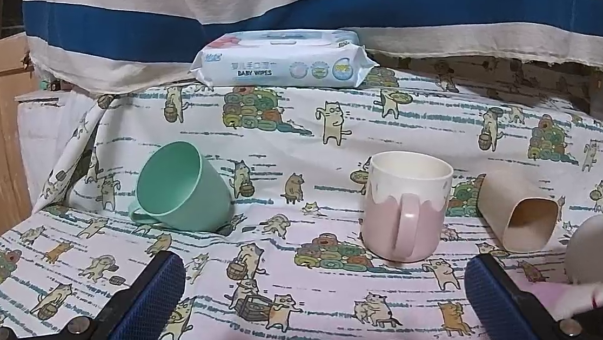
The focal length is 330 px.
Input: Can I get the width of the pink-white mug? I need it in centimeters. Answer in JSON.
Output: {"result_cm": 7.8}
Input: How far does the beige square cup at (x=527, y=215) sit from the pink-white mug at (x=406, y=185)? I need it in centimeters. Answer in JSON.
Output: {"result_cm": 20.7}
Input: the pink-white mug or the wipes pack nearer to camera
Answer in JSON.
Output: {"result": "pink-white mug"}
